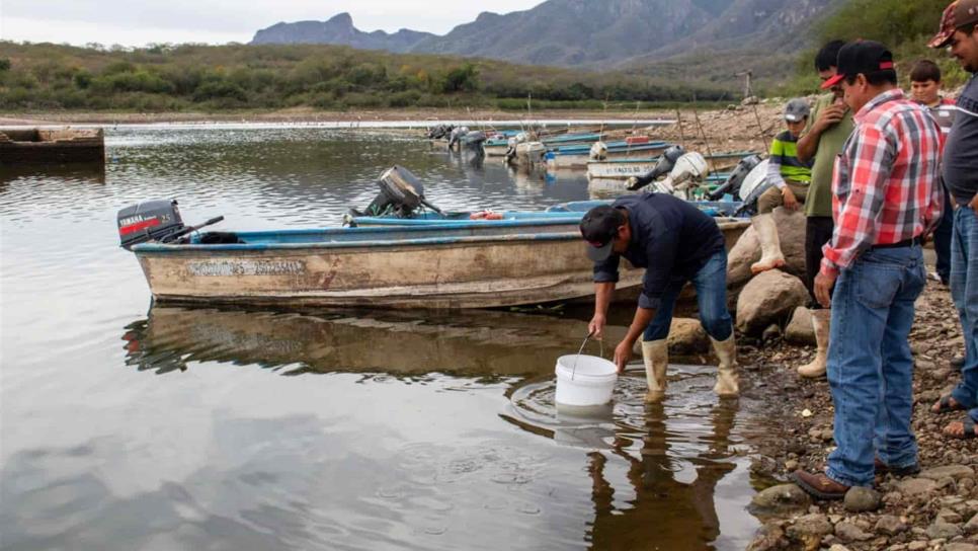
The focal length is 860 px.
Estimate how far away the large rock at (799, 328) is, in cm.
712.1
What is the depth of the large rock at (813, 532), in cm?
393.2
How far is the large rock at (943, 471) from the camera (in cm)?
411.3
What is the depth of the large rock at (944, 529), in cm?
363.1
